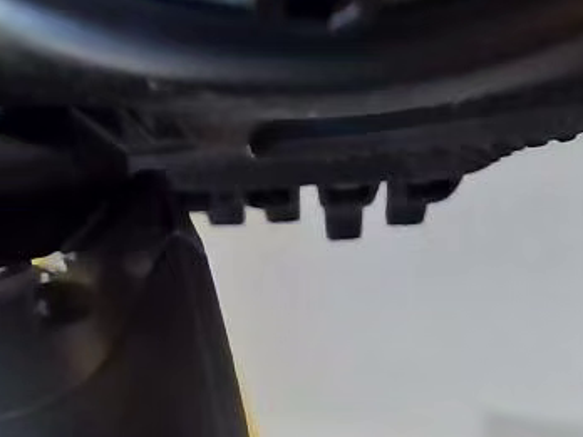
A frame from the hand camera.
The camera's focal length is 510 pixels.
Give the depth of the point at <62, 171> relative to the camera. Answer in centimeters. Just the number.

6.3

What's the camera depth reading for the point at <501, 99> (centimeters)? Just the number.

6.7

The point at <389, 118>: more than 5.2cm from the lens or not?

Yep

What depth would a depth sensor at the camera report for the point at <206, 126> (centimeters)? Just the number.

6.6

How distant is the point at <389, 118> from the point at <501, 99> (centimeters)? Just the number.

1.4

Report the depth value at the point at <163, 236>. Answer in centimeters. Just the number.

6.6

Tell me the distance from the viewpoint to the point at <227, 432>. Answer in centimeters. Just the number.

7.4

